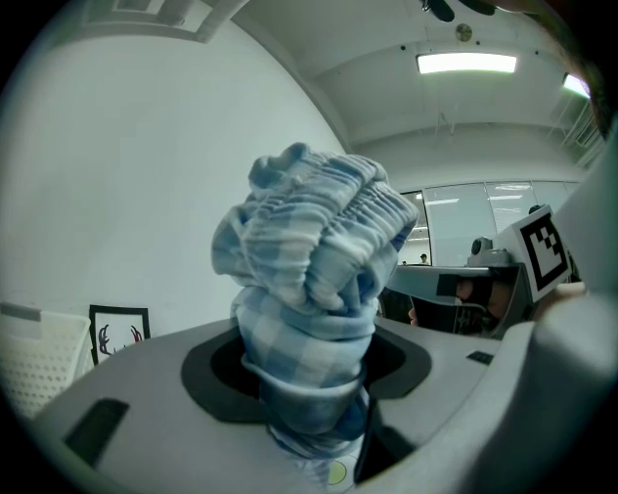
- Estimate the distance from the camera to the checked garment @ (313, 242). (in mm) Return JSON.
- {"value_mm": 63}
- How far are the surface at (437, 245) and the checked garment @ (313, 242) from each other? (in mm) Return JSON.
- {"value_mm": 2750}
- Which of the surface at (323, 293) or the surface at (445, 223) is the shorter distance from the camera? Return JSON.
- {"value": "surface at (323, 293)"}
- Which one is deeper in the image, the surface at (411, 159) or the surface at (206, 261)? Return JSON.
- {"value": "surface at (411, 159)"}
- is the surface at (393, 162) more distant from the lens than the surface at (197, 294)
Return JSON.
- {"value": true}
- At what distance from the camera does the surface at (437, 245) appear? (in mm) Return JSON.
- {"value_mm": 1909}
